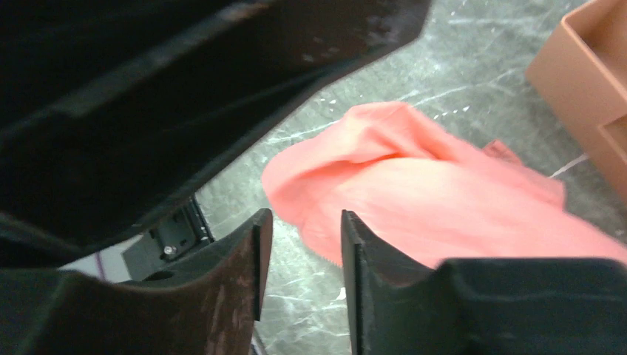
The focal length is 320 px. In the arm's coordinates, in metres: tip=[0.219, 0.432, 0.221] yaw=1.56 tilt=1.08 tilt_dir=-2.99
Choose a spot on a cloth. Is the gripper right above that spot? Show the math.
Cloth: at (449, 199)
Spot straight below the gripper: (306, 216)
Error right in the picture ≈ 0.073 m
Error up in the picture ≈ 0.017 m
Picture right, in the arm's axes = (cos(yaw), sin(yaw)) = (cos(1.56), sin(1.56)) = (0.011, 1.000)
Picture up, in the arm's axes = (-sin(yaw), cos(yaw)) = (-1.000, 0.011)
Move = error right × picture right + error up × picture up = 0.073 × (0.011, 1.000) + 0.017 × (-1.000, 0.011) = (-0.016, 0.073) m
Goal = tip + move = (0.219, 0.432) + (-0.016, 0.073) = (0.203, 0.505) m
Length of the move = √((-0.016)² + 0.073²) = 0.075 m
Lined up (within 0.02 m)? 0.075 ≥ 0.02, so no
